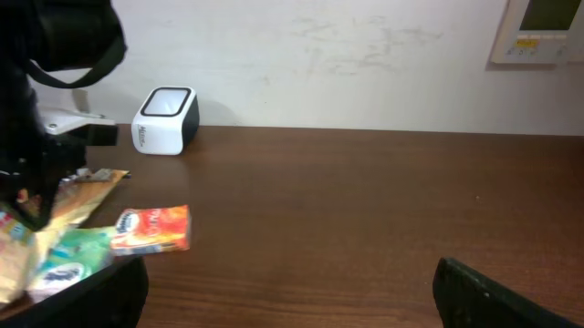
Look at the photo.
[request] If you stood in front of the camera looking at it, would the green packet located at [79, 255] be on your right?
[reply] yes
[request] In the camera's view, which direction should the gripper travel to reach the green packet located at [79, 255], left or right?
[reply] left
[request] Which of the image's two halves, left or right, should you print if you want the orange packet located at [152, 230] in the print?
[reply] left
